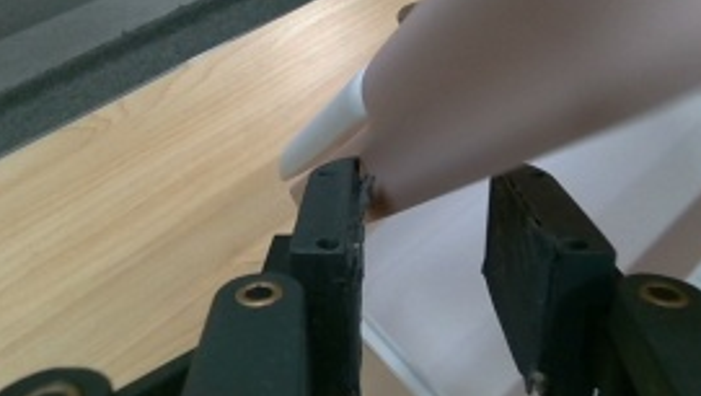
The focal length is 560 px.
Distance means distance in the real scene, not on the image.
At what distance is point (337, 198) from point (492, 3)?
0.037 metres

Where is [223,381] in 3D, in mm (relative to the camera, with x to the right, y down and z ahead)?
(-12, 18, 56)

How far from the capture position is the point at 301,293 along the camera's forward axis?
2.78 inches

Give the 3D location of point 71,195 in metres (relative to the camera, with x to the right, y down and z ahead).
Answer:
(-0.176, -0.002, 0.358)

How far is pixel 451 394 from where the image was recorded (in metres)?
0.274

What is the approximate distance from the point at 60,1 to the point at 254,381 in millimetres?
1731

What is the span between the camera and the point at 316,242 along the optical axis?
0.255 feet

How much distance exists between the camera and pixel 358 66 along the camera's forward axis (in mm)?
425

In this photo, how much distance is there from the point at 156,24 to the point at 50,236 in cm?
123.2

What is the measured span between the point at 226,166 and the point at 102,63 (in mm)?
1147

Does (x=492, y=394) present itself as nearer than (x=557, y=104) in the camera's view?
No

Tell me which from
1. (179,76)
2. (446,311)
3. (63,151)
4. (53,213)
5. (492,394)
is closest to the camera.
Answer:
(492,394)

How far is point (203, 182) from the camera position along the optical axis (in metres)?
0.361

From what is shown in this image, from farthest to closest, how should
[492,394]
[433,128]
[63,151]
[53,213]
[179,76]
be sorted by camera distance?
[179,76]
[63,151]
[53,213]
[492,394]
[433,128]

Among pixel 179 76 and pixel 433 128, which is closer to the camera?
pixel 433 128

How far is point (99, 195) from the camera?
35.8cm

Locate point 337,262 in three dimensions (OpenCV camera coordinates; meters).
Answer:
(-0.002, 0.009, 0.075)

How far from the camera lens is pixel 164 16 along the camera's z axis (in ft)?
4.765

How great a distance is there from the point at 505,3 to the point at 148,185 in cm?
32.6

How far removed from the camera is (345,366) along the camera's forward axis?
78 millimetres

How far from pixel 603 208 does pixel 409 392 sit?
21.9 centimetres

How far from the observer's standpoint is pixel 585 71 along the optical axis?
68mm

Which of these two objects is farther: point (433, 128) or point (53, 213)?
point (53, 213)
